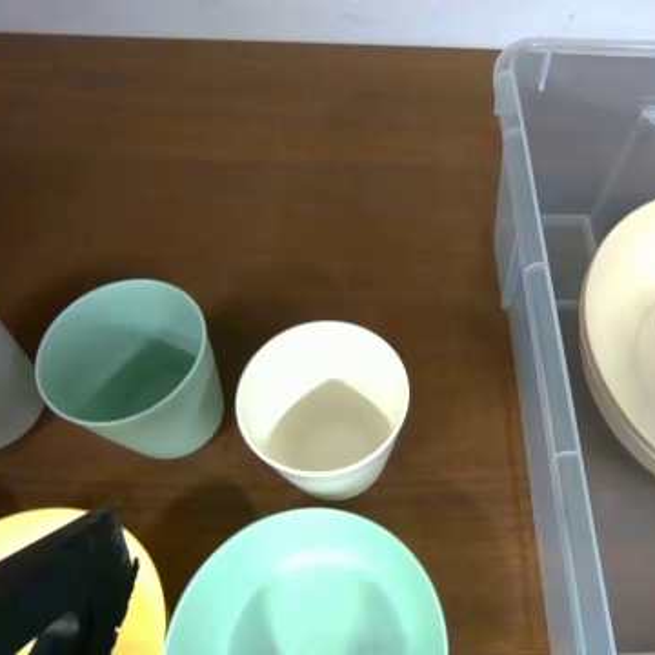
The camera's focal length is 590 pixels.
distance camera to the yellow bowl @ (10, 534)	270 millimeters
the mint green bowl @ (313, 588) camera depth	301 millimeters
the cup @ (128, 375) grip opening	86 millimeters
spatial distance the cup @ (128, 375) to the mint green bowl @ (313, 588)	158 millimeters
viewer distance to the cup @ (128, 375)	336 millimeters
